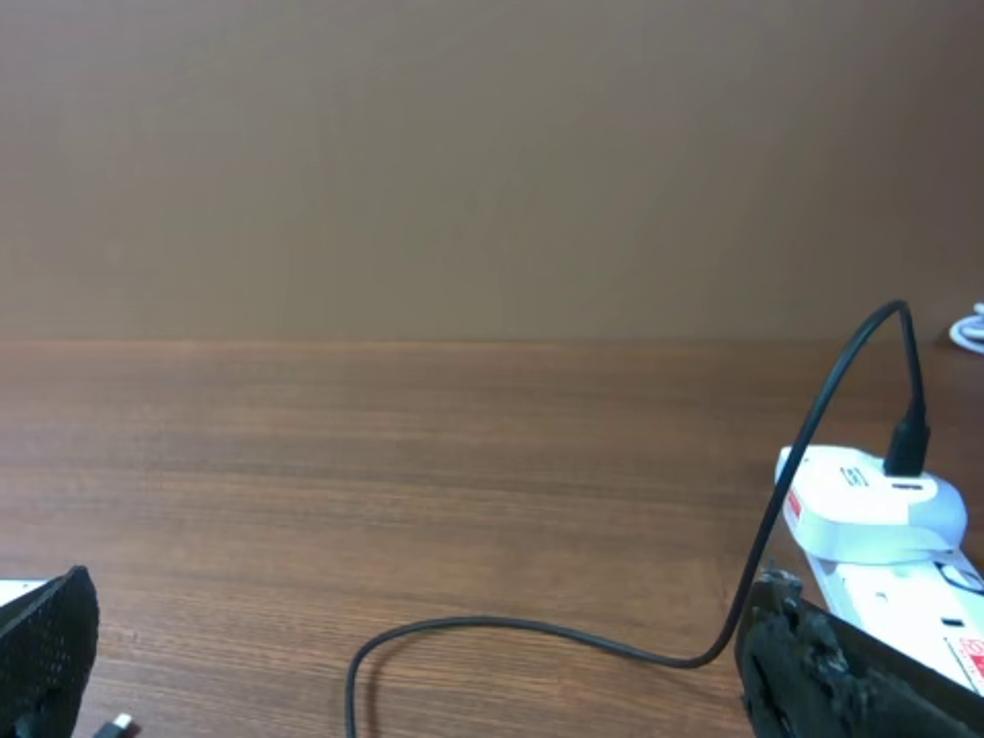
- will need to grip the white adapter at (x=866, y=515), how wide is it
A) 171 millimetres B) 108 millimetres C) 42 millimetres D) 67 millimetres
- C) 42 millimetres
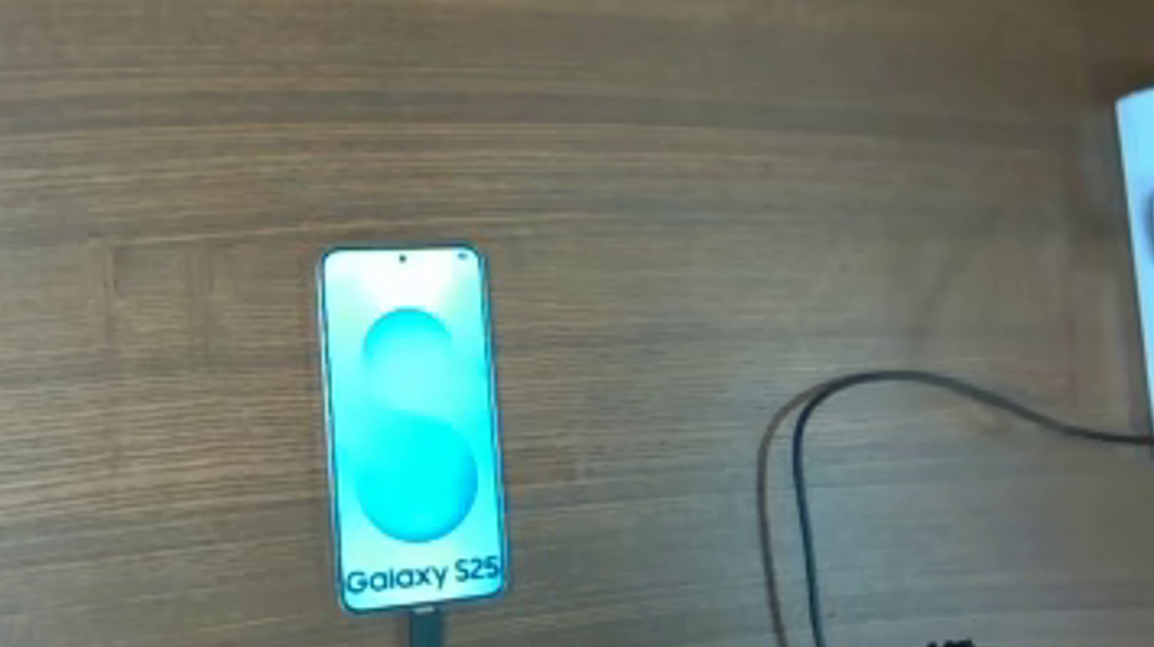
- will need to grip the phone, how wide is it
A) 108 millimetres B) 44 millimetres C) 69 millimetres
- C) 69 millimetres
